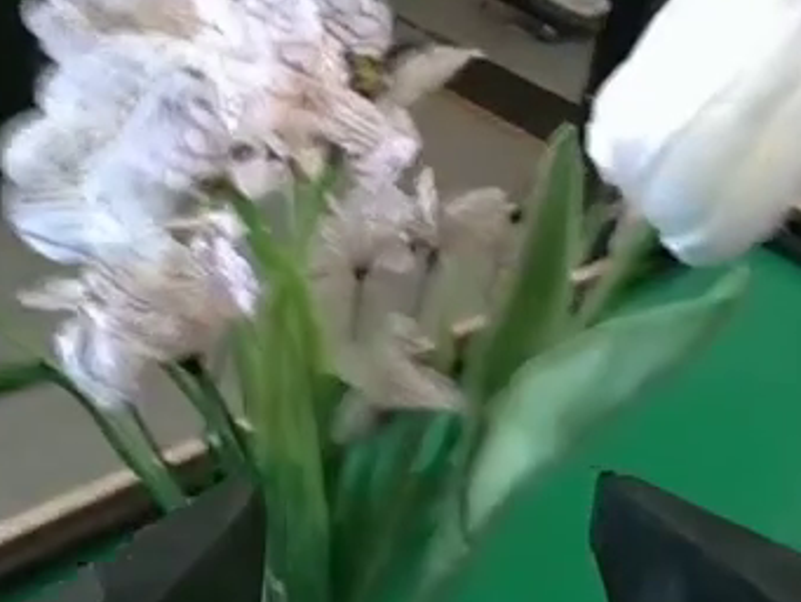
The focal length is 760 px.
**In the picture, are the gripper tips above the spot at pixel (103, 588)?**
Yes.

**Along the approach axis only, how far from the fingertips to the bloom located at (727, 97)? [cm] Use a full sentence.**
Projected onto the approach axis, the distance from the fingertips to the bloom located at (727, 97) comes to 6.5cm.

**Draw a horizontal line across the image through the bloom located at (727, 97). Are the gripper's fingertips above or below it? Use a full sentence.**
In the image, the gripper's fingertips are below the bloom located at (727, 97).

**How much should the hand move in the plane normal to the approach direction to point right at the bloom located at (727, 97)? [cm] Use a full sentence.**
It's 6.2cm to the right and 5.5cm up in the gripper's frame.

